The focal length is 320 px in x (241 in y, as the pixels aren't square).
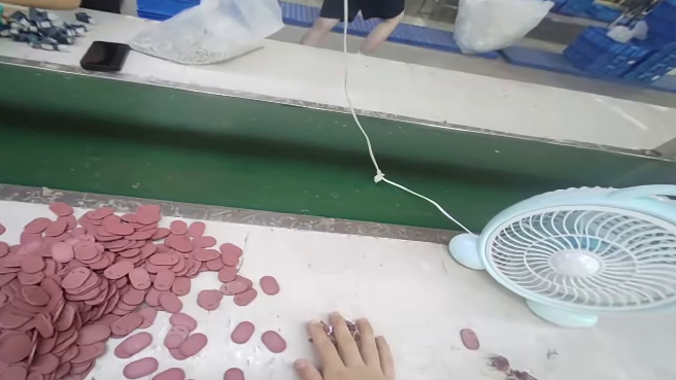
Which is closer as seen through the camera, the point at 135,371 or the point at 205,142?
the point at 135,371

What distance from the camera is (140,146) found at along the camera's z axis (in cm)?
54.3

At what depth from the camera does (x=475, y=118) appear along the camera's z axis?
37.83 inches

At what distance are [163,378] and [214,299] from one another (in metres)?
0.123

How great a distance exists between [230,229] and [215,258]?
6.7 centimetres

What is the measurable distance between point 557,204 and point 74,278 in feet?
1.867

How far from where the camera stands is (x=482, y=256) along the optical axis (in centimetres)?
51.5

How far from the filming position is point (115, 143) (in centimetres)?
53.2

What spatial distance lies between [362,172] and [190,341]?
0.490 m

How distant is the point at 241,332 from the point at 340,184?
15.03 inches

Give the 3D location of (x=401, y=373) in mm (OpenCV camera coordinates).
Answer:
(77, 292, 366)

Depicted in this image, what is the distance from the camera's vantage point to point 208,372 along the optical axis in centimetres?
29.7

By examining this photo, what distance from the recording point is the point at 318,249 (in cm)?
47.3

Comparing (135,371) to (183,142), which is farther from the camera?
(183,142)

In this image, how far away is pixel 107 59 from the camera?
0.985 m

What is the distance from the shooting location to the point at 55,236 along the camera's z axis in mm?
355

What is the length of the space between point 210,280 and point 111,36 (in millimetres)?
855

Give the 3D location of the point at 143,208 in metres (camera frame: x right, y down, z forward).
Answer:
(-0.285, 0.033, 0.432)

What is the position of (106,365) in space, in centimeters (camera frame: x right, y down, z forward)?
(-24.5, 24.6, 26.9)

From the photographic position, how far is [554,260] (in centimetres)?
44.9
